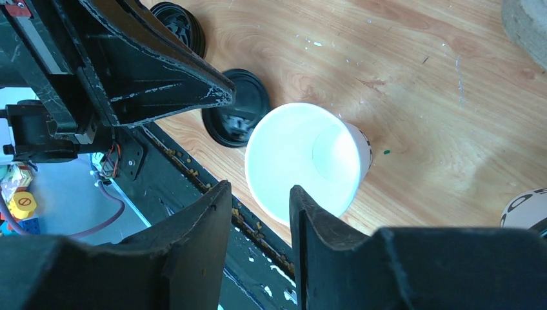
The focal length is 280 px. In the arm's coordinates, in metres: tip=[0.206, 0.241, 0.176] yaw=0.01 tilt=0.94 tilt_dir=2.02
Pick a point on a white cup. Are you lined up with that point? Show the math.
White cup: at (308, 150)
Going straight down, the gripper lands at: (343, 162)
Offset right in the image ≈ -0.032 m
Offset up in the image ≈ 0.012 m
Image right, in the arm's axes = (cos(yaw), sin(yaw)) = (cos(0.01), sin(0.01)) = (1.000, 0.010)
Image up, in the arm's axes = (-sin(yaw), cos(yaw)) = (-0.010, 1.000)
Move = offset right * image right + offset up * image up = -0.032 * (1.000, 0.010) + 0.012 * (-0.010, 1.000) = (-0.032, 0.012) m
Goal = tip + move = (0.206, 0.241) + (-0.032, 0.012) = (0.174, 0.253) m
Distance to move = sqrt((-0.032)^2 + 0.012^2) = 0.034 m
Lined up (within 0.02 m)? 0.034 >= 0.02, so no
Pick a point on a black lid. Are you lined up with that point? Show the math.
Black lid: at (230, 121)
Going straight down, the gripper lands at: (343, 162)
Offset right in the image ≈ -0.143 m
Offset up in the image ≈ 0.046 m
Image right, in the arm's axes = (cos(yaw), sin(yaw)) = (cos(0.01), sin(0.01)) = (1.000, 0.010)
Image up, in the arm's axes = (-sin(yaw), cos(yaw)) = (-0.010, 1.000)
Move = offset right * image right + offset up * image up = -0.143 * (1.000, 0.010) + 0.046 * (-0.010, 1.000) = (-0.143, 0.045) m
Goal = tip + move = (0.206, 0.241) + (-0.143, 0.045) = (0.063, 0.286) m
Distance to move = sqrt((-0.143)^2 + 0.045^2) = 0.150 m
Lined up (within 0.02 m)? 0.150 >= 0.02, so no
